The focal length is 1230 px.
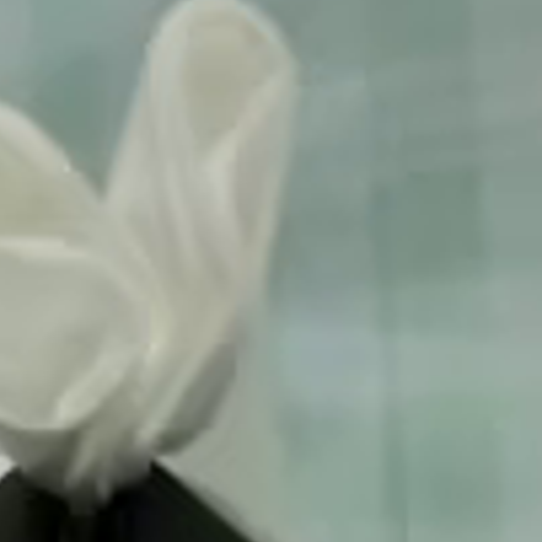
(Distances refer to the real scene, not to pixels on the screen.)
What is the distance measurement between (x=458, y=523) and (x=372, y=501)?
0.029m

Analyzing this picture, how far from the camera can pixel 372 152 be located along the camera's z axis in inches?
16.92

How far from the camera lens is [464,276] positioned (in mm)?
408

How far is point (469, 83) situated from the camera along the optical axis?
0.416 meters

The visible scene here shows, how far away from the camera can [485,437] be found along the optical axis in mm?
399

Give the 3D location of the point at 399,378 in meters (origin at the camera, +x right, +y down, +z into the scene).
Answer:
(0.041, 0.035, 0.415)

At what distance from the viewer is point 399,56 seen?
0.430 metres

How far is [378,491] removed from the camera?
414 millimetres

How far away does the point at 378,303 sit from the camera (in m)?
0.422

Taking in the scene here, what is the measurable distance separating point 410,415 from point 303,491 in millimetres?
46

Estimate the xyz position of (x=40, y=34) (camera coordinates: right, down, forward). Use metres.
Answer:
(-0.097, -0.101, 0.515)

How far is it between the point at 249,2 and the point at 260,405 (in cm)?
15.0

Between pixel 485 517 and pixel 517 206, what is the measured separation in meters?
0.097

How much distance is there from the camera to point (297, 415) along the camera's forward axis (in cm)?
43.2

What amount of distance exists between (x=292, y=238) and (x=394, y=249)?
39 millimetres

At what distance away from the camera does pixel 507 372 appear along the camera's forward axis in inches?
15.67

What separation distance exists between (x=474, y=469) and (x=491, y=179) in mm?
92

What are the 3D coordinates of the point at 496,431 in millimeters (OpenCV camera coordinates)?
(68, 50, 397)
